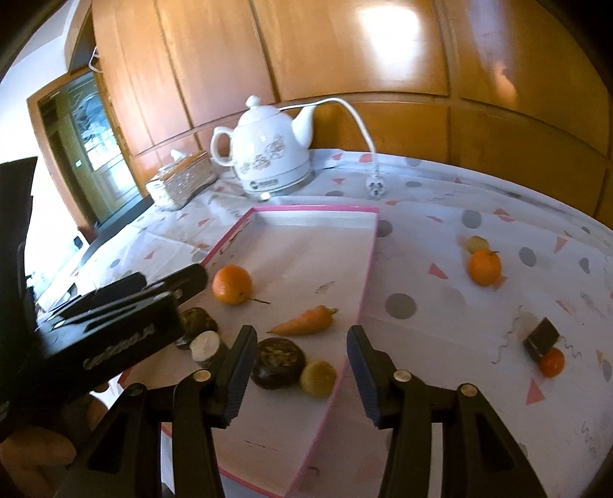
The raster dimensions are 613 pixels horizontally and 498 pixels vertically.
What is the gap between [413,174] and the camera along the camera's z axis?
377mm

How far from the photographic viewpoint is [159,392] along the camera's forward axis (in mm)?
65

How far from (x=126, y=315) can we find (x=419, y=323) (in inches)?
8.17

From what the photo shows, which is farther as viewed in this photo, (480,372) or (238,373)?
(480,372)

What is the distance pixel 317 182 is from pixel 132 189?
13.311ft

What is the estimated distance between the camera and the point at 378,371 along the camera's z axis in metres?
0.077

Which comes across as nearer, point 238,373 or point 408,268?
point 238,373

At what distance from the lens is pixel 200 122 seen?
23.87 inches

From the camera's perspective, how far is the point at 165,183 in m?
0.476

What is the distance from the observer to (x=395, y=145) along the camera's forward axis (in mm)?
397

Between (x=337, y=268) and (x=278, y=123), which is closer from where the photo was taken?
(x=337, y=268)

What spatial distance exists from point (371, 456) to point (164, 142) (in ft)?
3.648

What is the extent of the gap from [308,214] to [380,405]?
0.905 ft

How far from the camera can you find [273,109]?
0.360m

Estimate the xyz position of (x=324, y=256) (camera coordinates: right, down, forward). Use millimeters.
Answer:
(26, -13, 268)

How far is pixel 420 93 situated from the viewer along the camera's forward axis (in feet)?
0.978

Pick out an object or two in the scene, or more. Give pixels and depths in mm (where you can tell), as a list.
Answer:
- pink-rimmed tray (367, 245)
- yellow fruit (317, 378): 147 mm
- dark block (540, 337)
- carrot (304, 324): 193 mm
- small orange fruit (552, 362)
- tablecloth (440, 229): 259 mm

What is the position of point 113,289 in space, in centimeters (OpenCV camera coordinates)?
(-14.8, 1.8, 14.2)
